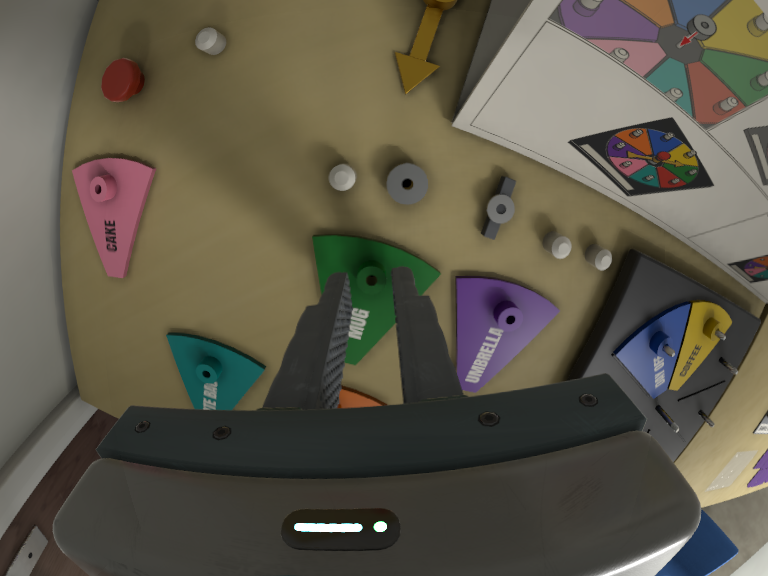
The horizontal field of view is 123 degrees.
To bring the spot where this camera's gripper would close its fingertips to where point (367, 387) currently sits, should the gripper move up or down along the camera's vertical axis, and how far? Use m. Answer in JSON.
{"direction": "down", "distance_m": 0.075}

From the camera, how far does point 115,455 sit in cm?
6.1

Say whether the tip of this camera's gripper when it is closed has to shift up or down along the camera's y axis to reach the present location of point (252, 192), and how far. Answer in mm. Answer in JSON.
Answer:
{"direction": "up", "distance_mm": 61}

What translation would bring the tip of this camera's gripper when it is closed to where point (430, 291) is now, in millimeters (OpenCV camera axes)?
(38, 2, 30)

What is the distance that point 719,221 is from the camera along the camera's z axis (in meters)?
0.17

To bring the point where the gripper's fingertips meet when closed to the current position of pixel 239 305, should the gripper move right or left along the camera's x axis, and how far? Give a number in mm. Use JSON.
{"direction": "left", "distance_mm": 95}

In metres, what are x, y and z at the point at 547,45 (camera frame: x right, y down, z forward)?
(0.068, -0.101, 0.115)

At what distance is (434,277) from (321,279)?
0.07 m

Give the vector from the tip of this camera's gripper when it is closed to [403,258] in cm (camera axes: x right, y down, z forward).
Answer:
(1.9, -1.9, 1.6)

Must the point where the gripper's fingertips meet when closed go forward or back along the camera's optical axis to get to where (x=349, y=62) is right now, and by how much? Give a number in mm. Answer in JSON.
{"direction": "back", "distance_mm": 25}

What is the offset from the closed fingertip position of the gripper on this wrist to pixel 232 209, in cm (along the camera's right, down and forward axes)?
(-9.1, -5.1, 0.6)

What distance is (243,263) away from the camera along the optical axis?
0.23m

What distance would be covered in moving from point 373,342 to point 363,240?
0.07 meters

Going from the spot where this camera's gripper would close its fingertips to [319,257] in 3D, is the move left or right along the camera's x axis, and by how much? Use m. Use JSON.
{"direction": "left", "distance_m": 0.033}

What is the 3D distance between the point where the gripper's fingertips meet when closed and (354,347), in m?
0.06

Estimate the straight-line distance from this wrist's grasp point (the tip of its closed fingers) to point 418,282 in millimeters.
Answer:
37

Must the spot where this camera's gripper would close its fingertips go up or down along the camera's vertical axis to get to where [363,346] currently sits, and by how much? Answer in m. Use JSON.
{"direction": "down", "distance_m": 0.040}

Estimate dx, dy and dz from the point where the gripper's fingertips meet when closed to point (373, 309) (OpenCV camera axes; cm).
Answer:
(0.0, 1.4, 2.8)

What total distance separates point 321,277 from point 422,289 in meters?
0.07

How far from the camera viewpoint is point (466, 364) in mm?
254
